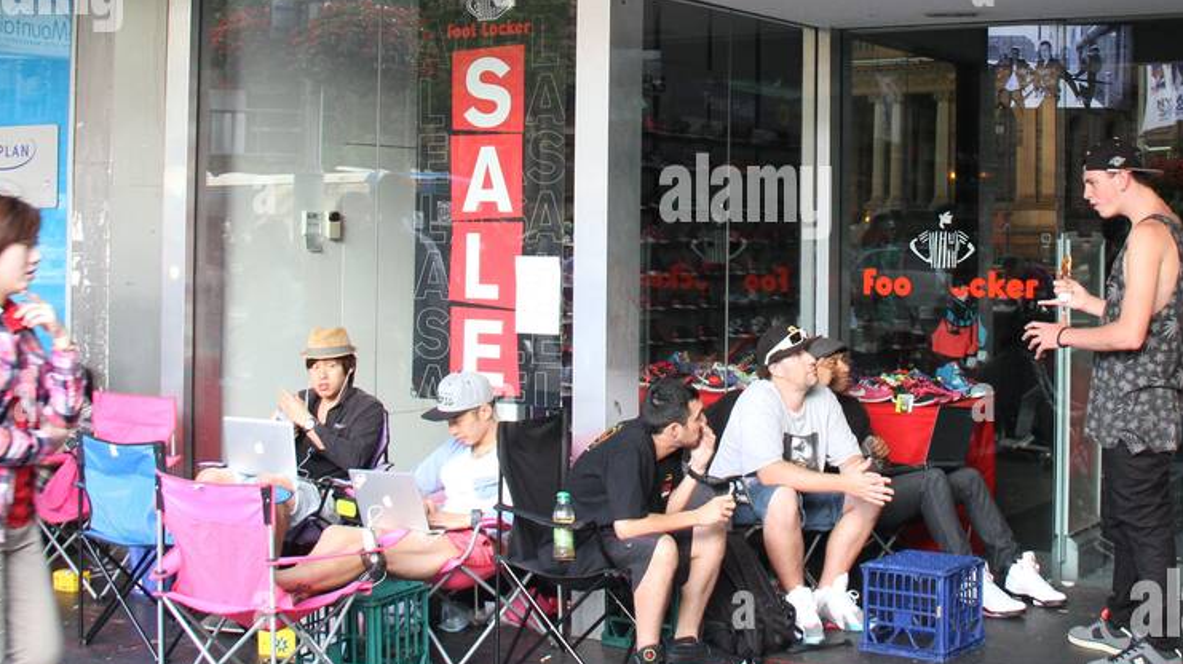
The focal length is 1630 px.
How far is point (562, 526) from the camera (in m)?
5.898
